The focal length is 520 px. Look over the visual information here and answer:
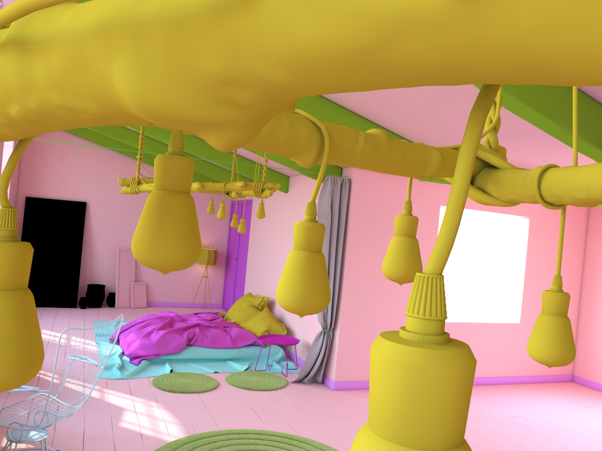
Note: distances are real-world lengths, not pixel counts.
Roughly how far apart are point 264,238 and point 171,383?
13.3 feet

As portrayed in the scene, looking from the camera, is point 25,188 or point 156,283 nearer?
point 25,188

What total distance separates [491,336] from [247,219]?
17.9 feet

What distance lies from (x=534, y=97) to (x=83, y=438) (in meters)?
4.55

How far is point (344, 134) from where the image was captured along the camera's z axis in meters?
1.01

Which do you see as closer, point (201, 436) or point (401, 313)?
point (201, 436)

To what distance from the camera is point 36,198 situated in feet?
35.2

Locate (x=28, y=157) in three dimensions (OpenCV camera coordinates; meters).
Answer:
(-5.58, -1.51, 10.68)

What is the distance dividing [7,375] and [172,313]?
842 centimetres

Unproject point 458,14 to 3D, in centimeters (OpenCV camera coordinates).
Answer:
(7, -9, 23)

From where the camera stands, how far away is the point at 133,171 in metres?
11.5

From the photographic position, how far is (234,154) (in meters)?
6.67

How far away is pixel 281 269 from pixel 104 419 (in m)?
4.27

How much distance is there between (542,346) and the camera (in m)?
1.17

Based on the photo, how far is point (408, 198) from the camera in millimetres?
1313

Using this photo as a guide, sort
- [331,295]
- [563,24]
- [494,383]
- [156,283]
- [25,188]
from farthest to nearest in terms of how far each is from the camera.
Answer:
[156,283] → [25,188] → [494,383] → [331,295] → [563,24]

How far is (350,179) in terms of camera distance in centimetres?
685

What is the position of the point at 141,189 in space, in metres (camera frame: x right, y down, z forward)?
(-1.82, -0.48, 5.94)

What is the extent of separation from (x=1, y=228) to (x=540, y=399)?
7989 millimetres

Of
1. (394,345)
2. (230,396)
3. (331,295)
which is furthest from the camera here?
(331,295)

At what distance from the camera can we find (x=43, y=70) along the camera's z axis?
1.30ft

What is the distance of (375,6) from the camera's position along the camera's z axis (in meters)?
0.24
